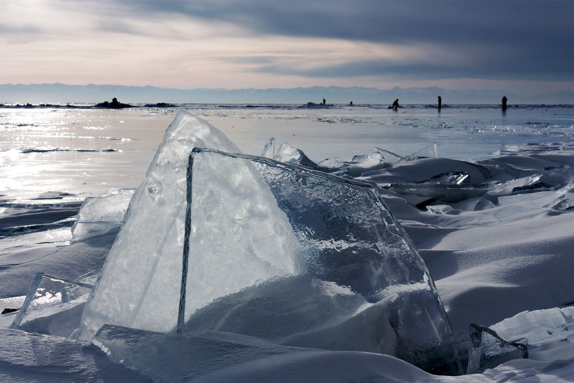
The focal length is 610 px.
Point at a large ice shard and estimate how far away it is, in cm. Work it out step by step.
Pixel: (306, 263)
Edge pixels: (189, 205), (451, 336)
Size in pixels = √((451 - 189)² + (336 - 205)²) = 293 px
Real size ≈ 88.0 cm
Depth = focal length · real size / size in pixels = 610 · 88.0 / 293 = 183.2 cm
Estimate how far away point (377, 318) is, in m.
1.832
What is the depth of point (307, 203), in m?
1.845
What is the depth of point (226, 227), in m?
1.843
